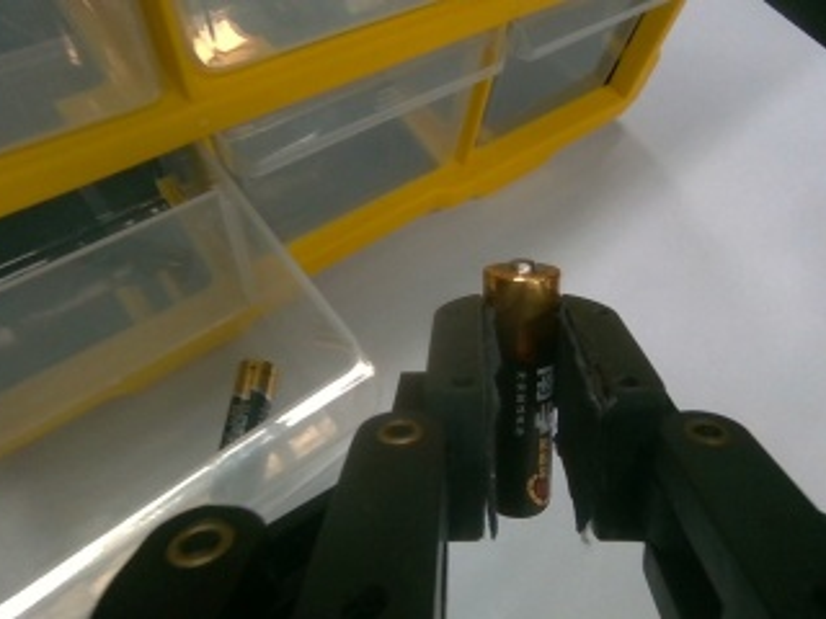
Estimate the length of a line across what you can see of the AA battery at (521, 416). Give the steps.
Actual span ≈ 4.6 cm
Edge pixels: (521, 259), (521, 517)
Apparent span = 517 - 259 = 258 px
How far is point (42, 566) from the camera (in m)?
0.192
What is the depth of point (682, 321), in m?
0.299
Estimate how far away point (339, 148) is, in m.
0.215
